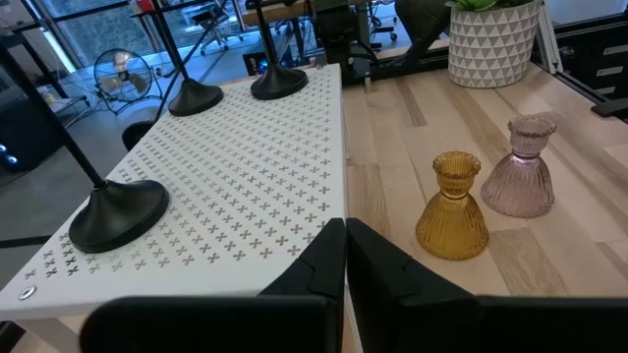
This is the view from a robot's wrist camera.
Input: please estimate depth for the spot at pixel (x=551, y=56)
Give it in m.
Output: Looks like 0.59m.
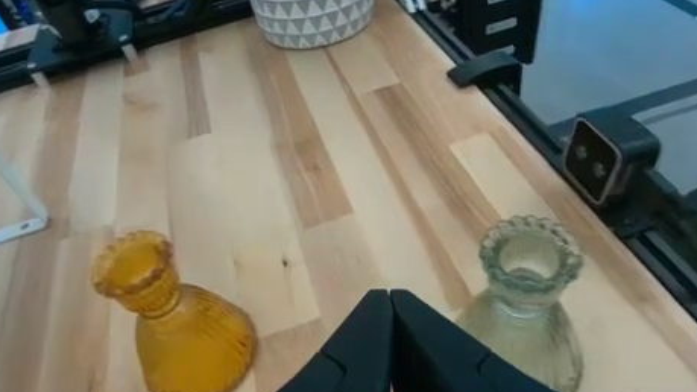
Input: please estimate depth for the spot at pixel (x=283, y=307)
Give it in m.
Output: Looks like 0.32m.
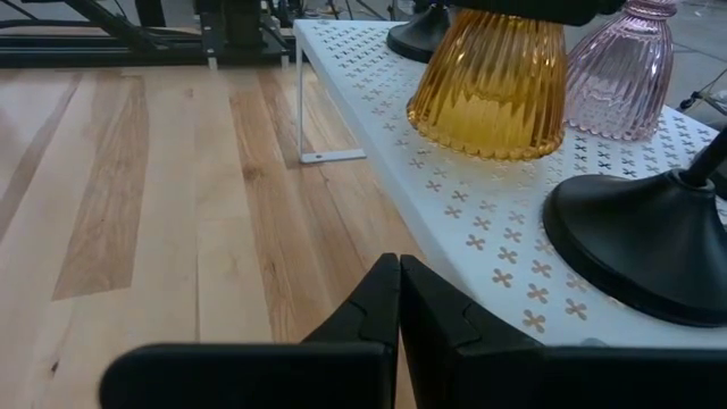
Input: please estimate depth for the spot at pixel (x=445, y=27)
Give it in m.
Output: Looks like 0.27m.
